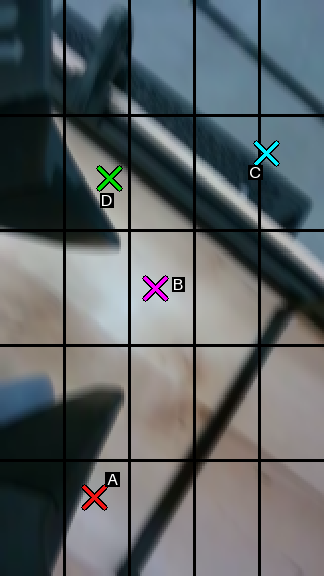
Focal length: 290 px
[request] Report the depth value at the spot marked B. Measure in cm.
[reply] 19.3 centimeters
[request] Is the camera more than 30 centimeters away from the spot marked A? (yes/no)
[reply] no
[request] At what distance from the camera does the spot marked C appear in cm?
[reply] 133.3 centimeters
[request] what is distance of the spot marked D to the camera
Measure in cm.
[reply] 19.7 centimeters
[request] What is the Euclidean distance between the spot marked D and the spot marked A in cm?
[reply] 19.7 centimeters
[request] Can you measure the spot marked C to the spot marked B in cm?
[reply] 139.7 centimeters
